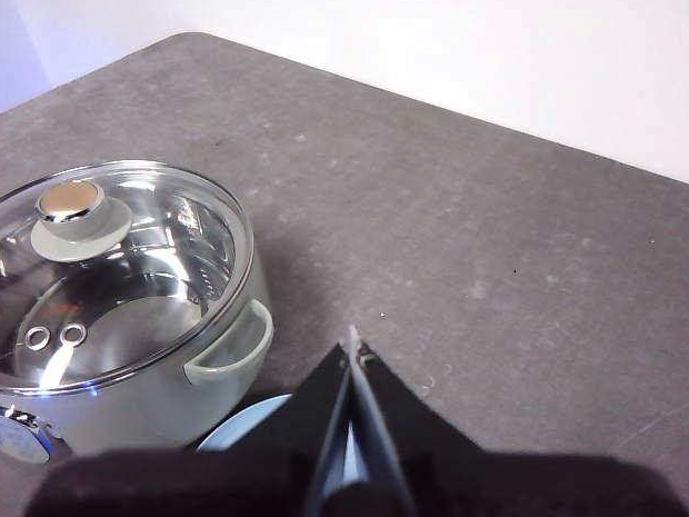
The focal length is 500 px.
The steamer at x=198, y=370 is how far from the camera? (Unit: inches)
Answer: 13.5 inches
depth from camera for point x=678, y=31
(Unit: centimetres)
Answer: 59.8 centimetres
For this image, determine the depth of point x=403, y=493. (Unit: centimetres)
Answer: 7.2 centimetres
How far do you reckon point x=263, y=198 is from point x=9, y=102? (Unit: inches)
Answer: 46.2 inches
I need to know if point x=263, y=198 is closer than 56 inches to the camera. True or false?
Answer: True
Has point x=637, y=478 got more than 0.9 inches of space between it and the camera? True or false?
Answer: True
